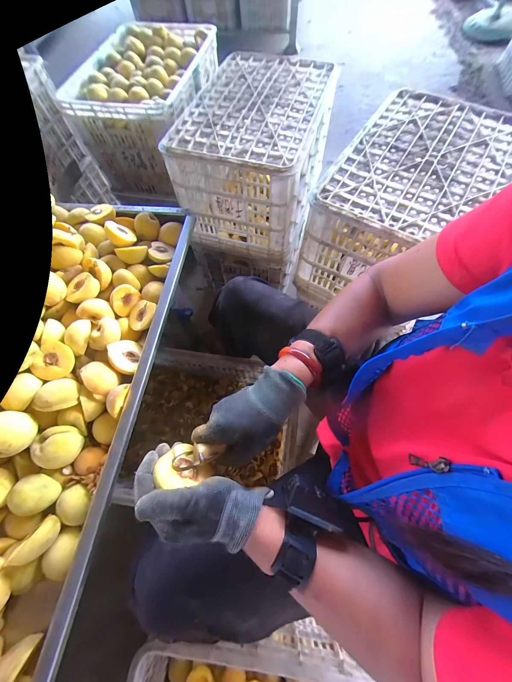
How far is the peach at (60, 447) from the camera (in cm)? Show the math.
Opposite edges: (29, 447), (82, 447)
Physical span: about 8.7 cm
Apparent span = 82 - 29 = 53 px
Focal length: about 240 px
Distance = focal length * physical span / apparent span = 240 * 8.7 / 53 = 39.4 cm
